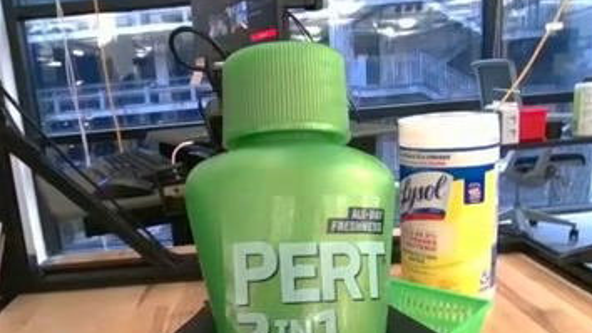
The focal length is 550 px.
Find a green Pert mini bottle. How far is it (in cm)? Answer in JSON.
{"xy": [290, 196], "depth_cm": 8.2}
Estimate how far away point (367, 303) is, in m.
0.084
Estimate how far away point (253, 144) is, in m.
0.091
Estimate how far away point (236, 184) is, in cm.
8.5
